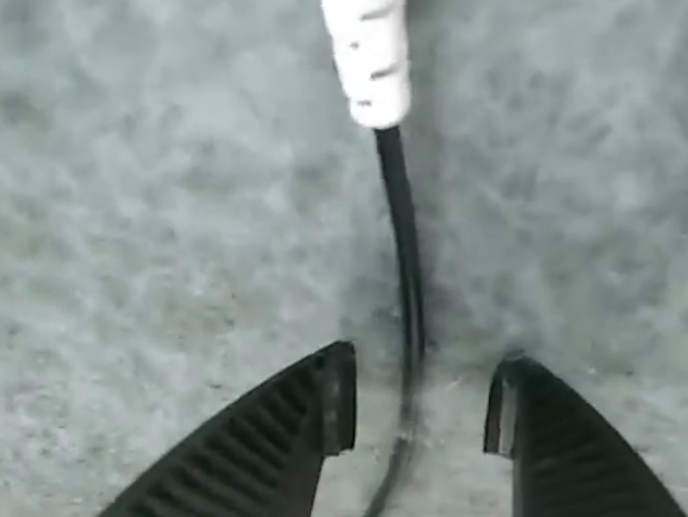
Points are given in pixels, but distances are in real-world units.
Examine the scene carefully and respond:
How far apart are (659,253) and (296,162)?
0.05 metres

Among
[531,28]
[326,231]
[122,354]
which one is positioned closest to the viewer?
[531,28]

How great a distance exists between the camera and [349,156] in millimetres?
96

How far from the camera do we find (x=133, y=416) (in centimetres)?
14.1

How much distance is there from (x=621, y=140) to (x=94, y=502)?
0.451ft

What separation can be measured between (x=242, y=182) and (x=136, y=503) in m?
0.04

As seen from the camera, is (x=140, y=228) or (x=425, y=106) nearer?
(x=425, y=106)

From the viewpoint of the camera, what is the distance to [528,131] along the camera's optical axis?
0.09 m

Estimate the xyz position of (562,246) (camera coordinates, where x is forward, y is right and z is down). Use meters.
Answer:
(0.099, 0.032, -0.002)

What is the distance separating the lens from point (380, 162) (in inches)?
3.73

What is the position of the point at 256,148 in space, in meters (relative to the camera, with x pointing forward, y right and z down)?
(0.098, -0.012, -0.015)

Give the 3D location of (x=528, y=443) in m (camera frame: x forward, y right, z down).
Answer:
(0.099, 0.026, 0.026)

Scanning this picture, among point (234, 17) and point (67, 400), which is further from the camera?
point (67, 400)

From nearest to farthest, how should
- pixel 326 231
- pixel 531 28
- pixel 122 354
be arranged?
pixel 531 28
pixel 326 231
pixel 122 354

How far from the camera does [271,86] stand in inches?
3.61

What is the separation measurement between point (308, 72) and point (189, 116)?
0.060ft

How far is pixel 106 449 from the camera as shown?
149 mm

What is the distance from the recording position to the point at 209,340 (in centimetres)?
12.4

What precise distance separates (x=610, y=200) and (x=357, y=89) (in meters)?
0.04

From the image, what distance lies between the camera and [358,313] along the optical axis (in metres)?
0.11

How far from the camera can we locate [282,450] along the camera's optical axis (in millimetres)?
99

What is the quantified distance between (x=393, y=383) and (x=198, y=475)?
0.04 metres

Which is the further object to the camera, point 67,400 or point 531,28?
point 67,400
